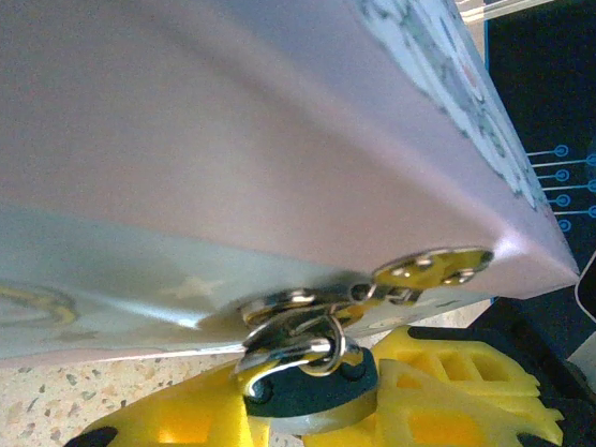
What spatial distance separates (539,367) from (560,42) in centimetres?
65.6

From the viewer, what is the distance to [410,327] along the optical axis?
133 millimetres

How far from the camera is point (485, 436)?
6.0 cm

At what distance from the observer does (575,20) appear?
0.607 meters

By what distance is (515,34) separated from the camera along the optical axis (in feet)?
2.150

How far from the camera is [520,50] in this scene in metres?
0.649

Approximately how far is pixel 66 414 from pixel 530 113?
2.310 ft

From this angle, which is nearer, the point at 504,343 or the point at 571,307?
the point at 504,343

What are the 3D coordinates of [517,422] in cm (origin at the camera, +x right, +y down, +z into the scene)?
(3.5, 3.2, 6.4)

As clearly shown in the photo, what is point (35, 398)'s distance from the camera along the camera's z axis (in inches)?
4.41

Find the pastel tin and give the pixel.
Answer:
(181, 136)

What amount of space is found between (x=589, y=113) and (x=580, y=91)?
0.035 m

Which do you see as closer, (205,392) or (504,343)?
(205,392)

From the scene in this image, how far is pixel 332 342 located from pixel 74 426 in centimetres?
9.2

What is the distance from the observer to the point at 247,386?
0.241 feet

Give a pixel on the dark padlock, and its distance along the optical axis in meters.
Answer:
(315, 390), 0.074 meters

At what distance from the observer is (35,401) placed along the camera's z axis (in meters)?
0.112

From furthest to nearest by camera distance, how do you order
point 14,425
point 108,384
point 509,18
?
point 509,18 → point 108,384 → point 14,425

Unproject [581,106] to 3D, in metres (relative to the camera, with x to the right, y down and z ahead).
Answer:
(0.412, -0.170, 0.593)
